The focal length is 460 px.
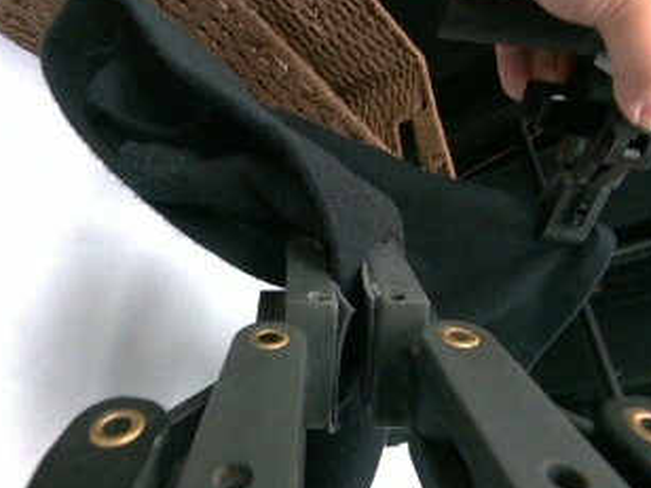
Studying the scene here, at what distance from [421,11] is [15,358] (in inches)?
52.61

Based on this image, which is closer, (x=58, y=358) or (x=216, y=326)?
(x=58, y=358)

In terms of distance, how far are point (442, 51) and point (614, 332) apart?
1227 mm

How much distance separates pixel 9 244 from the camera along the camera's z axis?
0.219 metres

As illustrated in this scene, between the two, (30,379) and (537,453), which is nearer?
(537,453)

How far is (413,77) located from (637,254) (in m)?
1.701

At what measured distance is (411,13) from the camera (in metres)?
1.272

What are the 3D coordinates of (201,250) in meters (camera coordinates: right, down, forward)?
(-0.088, 0.004, 0.321)

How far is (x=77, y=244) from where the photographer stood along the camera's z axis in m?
0.248

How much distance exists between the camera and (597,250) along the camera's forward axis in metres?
0.263

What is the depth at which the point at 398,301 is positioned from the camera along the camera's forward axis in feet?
0.268

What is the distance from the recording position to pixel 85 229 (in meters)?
0.255

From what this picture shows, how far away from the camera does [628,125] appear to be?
208 millimetres

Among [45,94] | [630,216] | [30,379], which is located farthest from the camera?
[630,216]

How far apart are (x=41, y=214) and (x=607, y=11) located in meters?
0.274

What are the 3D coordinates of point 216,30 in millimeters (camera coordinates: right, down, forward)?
(-63, -123, 259)

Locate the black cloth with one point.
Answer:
(273, 186)

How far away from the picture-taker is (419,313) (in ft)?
0.259
